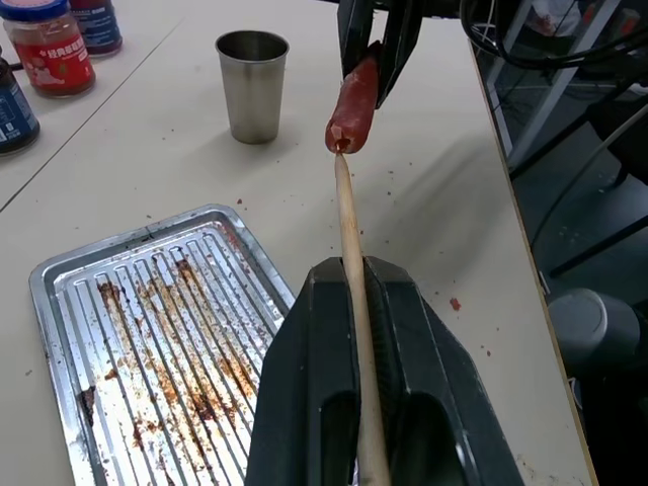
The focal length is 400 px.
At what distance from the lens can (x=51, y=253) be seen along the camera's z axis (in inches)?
10.56

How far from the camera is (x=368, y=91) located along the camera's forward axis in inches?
6.00

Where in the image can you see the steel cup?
(252, 84)

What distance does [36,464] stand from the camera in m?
0.179

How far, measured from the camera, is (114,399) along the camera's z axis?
208 mm

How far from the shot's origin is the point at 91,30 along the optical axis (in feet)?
1.463

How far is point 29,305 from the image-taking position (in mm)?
236

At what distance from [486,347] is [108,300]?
0.243 meters

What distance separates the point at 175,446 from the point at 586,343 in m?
0.387

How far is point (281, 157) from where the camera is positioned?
37.4 cm

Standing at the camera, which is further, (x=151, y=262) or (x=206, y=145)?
(x=206, y=145)

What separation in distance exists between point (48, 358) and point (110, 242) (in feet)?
0.273

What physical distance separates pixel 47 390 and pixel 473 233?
0.309 meters

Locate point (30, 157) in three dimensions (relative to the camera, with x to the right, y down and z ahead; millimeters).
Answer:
(-252, -75, 339)

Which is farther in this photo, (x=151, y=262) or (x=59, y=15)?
(x=59, y=15)

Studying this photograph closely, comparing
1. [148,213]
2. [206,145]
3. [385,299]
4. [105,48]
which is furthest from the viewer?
[105,48]

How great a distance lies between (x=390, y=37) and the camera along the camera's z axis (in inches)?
6.72

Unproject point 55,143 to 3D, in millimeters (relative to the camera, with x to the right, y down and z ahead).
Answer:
(-243, -92, 356)
